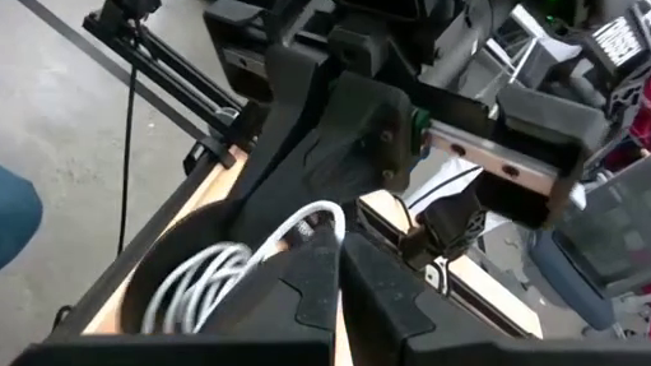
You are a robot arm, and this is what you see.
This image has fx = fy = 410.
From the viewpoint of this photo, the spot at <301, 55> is 17.3 cm away.
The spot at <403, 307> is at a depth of 6.7 cm.
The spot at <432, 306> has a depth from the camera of 6.8 cm.
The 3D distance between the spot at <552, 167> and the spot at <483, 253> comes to 274.1 cm.
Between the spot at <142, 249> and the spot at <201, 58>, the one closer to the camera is the spot at <142, 249>.
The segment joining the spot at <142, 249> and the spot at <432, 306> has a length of 43.7 cm.
